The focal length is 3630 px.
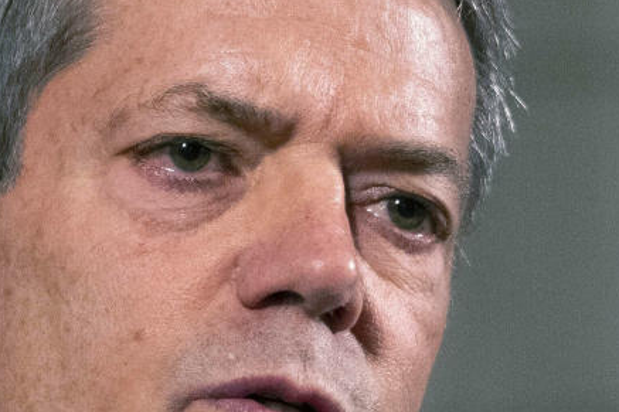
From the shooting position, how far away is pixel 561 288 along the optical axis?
10.3 metres

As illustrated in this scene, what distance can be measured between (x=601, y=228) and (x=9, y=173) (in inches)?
251

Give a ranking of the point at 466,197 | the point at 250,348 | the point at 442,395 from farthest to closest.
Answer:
the point at 442,395
the point at 466,197
the point at 250,348

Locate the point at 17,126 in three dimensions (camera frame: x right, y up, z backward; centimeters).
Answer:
(-33, 9, -408)

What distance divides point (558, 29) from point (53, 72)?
640 cm

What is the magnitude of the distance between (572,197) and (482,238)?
12.5 inches

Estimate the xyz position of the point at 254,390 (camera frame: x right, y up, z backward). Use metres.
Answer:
(-0.06, -0.19, -3.71)

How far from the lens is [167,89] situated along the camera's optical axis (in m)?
3.91

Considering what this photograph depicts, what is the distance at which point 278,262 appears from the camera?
3.72 metres

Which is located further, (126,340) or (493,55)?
(493,55)

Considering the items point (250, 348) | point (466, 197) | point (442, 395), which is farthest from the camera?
point (442, 395)

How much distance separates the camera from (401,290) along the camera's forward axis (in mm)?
4142

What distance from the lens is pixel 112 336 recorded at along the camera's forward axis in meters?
3.79

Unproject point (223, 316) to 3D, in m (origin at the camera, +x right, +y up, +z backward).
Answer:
(-0.09, -0.11, -3.73)

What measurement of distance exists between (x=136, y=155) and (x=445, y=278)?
23.0 inches

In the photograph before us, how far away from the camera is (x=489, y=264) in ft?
33.9

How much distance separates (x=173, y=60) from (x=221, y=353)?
38 centimetres

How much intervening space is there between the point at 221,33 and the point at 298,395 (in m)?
0.42

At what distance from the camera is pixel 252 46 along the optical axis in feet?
12.8

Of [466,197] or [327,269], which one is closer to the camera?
[327,269]

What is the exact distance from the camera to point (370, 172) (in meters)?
4.04

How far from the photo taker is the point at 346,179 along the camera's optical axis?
4.02m
